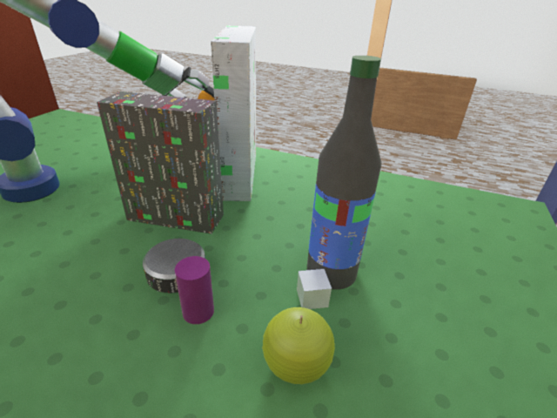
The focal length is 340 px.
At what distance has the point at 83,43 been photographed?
23.53 inches

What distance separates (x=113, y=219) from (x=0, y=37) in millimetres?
2404

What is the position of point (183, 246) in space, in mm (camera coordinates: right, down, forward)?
(-140, 54, 505)

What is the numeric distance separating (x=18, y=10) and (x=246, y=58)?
375 mm

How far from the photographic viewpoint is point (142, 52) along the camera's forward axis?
0.66m

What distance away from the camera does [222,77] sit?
548 mm

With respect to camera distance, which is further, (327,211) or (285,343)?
(327,211)

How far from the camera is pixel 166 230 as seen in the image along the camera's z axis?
592mm

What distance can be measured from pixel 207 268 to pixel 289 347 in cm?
13.3

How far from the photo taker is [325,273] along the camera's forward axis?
466 mm

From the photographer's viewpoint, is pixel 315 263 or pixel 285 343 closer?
pixel 285 343

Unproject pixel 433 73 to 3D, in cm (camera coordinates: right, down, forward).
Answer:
(115.4, -100.5, 255.6)

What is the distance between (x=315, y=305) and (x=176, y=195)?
0.28 meters

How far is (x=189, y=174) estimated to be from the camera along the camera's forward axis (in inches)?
20.84

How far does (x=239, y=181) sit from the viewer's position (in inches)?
25.68

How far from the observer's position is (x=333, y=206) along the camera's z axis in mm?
418

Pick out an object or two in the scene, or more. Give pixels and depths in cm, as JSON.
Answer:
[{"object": "bottle", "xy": [346, 181], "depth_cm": 39.5}, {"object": "cylinder", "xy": [195, 289], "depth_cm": 40.0}, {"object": "box", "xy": [165, 158], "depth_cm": 52.3}, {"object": "can", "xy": [166, 261], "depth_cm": 47.6}]
